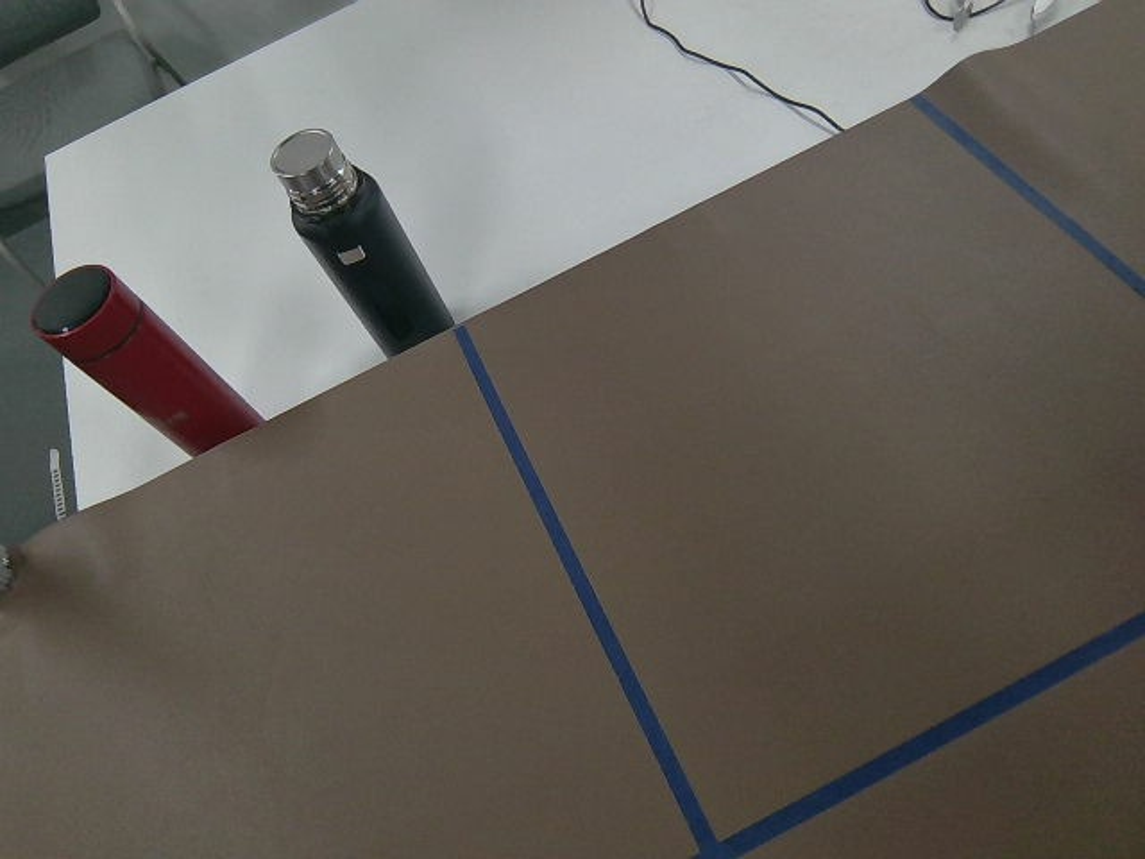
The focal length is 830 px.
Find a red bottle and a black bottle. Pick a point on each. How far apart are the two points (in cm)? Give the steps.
Red bottle: at (90, 317), depth ~ 55.3 cm
Black bottle: at (344, 219), depth ~ 60.0 cm
Offset in the image plane ~ 17.4 cm
Depth offset = 60.0 - 55.3 = 4.7 cm
Total distance = sqrt(offset in the image plane**2 + depth offset**2) = sqrt(17.4**2 + 4.7**2) = 18.0 cm
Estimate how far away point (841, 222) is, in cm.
60.6
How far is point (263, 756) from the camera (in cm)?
50.0
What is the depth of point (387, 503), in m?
0.57
